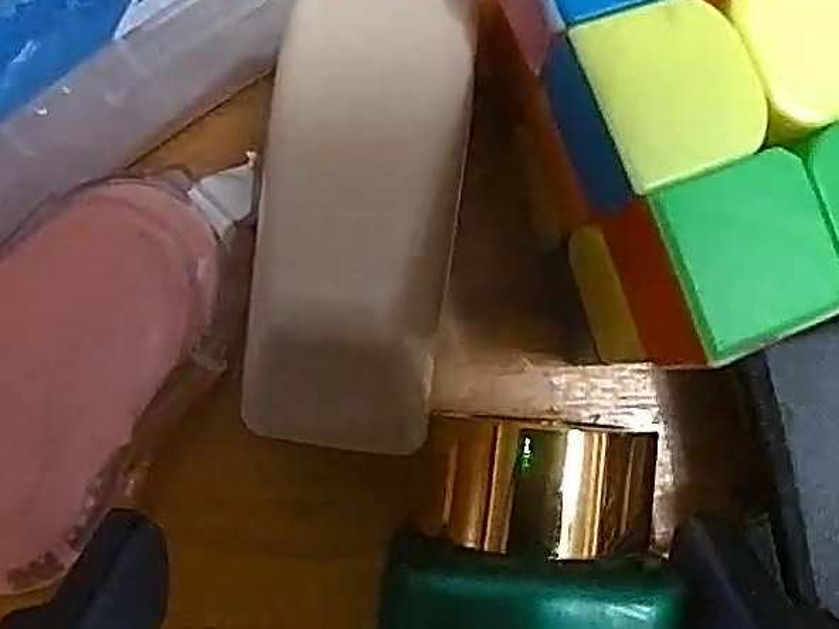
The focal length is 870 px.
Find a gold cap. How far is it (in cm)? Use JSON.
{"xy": [546, 489], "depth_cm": 10.1}
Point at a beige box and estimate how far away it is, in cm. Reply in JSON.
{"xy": [357, 214], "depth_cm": 9.2}
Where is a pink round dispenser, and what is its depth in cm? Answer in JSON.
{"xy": [40, 414], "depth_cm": 11.6}
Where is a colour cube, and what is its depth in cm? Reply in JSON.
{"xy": [749, 72], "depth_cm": 8.1}
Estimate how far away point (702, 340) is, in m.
0.08
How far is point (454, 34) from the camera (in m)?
0.10
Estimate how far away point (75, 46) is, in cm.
10.2
